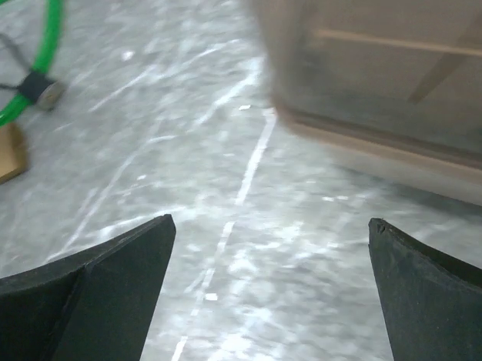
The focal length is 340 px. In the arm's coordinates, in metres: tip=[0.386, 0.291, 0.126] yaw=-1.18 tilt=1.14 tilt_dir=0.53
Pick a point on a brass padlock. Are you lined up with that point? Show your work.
Brass padlock: pixel (0, 154)
Going straight down, the gripper lands at: (316, 243)
Offset right in the image ≈ -0.323 m
Offset up in the image ≈ 0.094 m
Image right, in the arm's axes = (cos(yaw), sin(yaw)) = (cos(-1.18), sin(-1.18)) = (0.381, -0.925)
Image up, in the arm's axes = (-sin(yaw), cos(yaw)) = (0.925, 0.381)
Move = offset right × image right + offset up × image up = -0.323 × (0.381, -0.925) + 0.094 × (0.925, 0.381) = (-0.036, 0.335) m
New position = tip + move = (0.386, 0.291) + (-0.036, 0.335) = (0.350, 0.626) m
Length of the move = √((-0.036)² + 0.335²) = 0.337 m
Lined up (within 0.02 m)? 0.337 ≥ 0.02, so no
